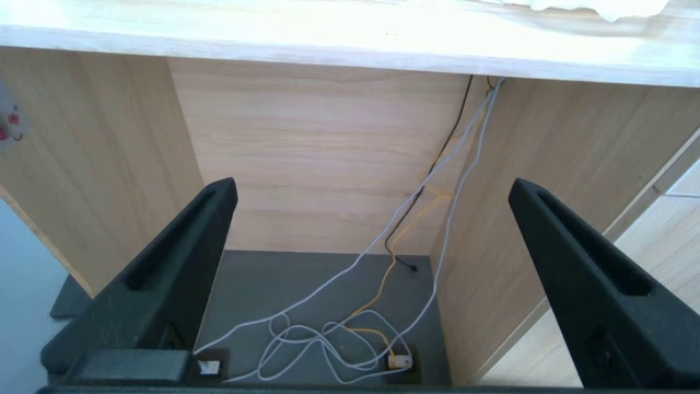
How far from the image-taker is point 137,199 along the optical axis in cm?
69.9

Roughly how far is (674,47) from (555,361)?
69.0 centimetres

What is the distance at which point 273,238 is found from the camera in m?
1.239

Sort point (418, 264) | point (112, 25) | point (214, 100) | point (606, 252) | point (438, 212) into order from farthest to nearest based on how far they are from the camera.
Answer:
point (418, 264) → point (438, 212) → point (214, 100) → point (112, 25) → point (606, 252)

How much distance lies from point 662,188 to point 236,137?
84.9 cm

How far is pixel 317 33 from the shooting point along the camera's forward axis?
0.851 feet

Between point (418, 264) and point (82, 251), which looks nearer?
point (82, 251)

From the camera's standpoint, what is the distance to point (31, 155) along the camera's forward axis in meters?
0.464

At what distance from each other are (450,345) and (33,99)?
1.076 metres

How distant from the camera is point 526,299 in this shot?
2.295 ft

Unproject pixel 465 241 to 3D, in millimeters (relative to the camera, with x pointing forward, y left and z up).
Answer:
(991, -305, -95)

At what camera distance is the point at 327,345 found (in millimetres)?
1088

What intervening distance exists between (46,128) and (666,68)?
2.181 ft

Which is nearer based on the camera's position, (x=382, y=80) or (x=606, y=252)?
(x=606, y=252)

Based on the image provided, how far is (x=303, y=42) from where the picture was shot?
0.249 metres

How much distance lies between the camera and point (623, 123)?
1.564 ft

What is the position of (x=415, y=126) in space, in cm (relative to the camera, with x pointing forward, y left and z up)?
(92.0, -15.7, 20.1)

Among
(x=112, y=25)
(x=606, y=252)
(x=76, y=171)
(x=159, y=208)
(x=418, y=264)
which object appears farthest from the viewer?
(x=418, y=264)

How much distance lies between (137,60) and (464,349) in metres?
1.011

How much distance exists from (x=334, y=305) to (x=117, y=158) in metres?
0.759

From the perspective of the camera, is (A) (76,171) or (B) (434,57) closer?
(B) (434,57)

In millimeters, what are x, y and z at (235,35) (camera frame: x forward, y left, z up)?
(251, 81, 118)

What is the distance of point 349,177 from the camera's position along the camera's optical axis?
1046 mm
